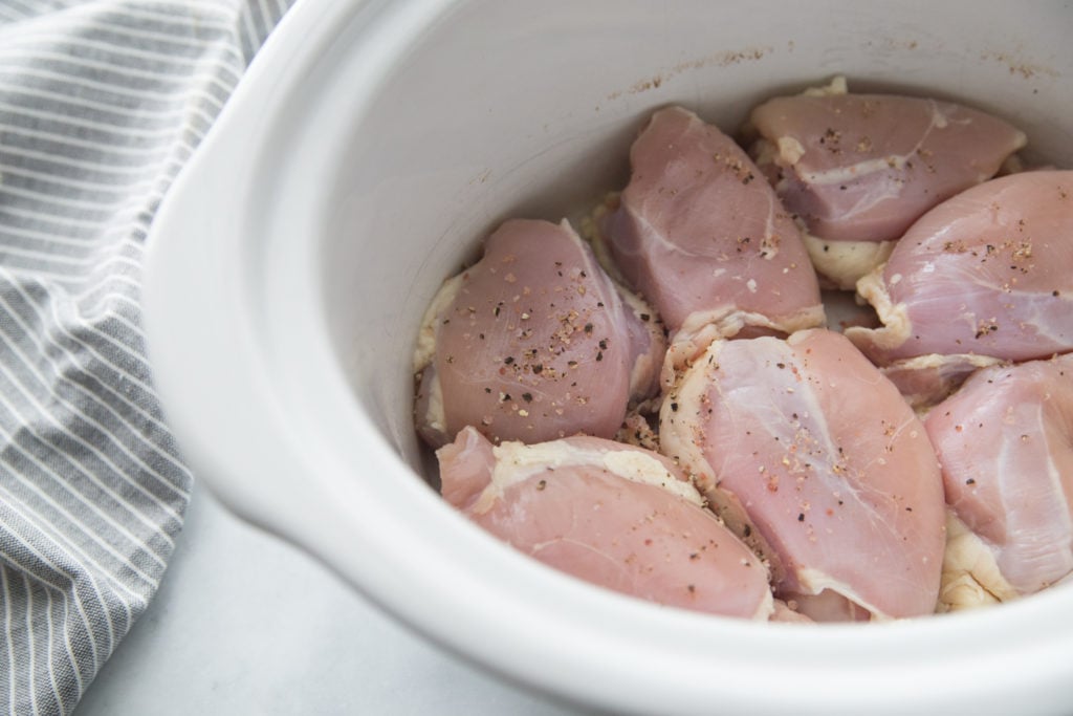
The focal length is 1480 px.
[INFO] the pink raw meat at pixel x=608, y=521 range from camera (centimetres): 37.9
